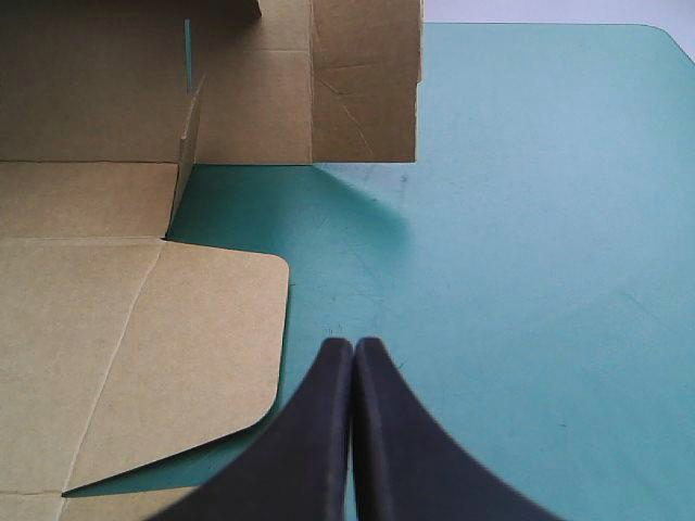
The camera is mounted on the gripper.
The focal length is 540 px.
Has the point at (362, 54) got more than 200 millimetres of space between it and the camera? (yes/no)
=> Yes
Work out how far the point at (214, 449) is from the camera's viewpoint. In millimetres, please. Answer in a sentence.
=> From where the picture was taken, the point at (214, 449) is about 274 millimetres away.
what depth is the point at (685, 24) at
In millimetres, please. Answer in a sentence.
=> The z-distance from the camera to the point at (685, 24) is 691 millimetres.
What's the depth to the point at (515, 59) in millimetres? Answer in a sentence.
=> The distance from the camera to the point at (515, 59) is 617 millimetres.
